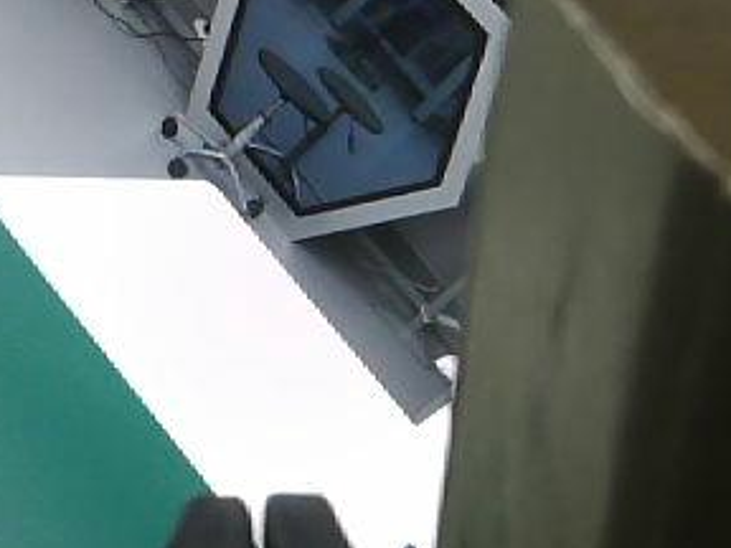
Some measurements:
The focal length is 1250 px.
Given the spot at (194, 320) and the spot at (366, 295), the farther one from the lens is the spot at (366, 295).
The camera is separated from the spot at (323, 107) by 3.7 m.
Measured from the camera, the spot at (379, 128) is 3.6 m away.
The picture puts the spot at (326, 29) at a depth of 3.6 m.
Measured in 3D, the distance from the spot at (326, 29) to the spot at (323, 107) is 0.2 m.
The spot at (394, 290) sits 4.0 m from the camera.
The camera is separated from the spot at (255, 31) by 3.7 m.
